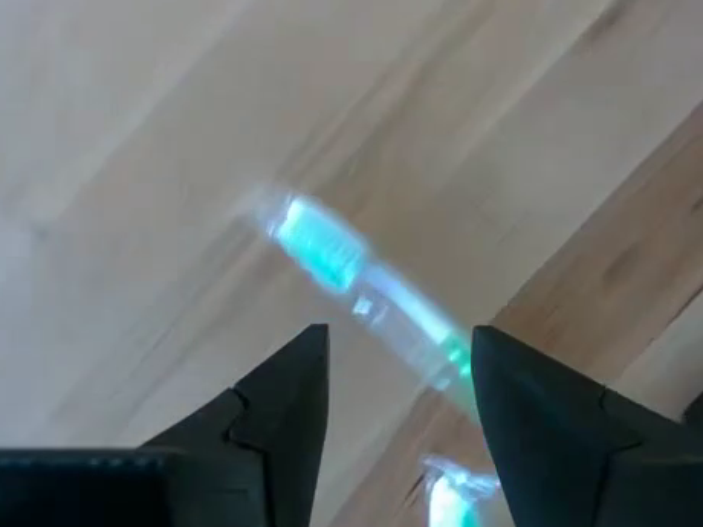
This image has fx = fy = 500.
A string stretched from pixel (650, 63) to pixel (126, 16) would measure 7.8 inches.
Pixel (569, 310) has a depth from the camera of 7.1 inches.
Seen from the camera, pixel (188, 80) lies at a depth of 7.4 inches.
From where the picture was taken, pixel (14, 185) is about 7.4 inches away.
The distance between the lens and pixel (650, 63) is 7.2 inches.
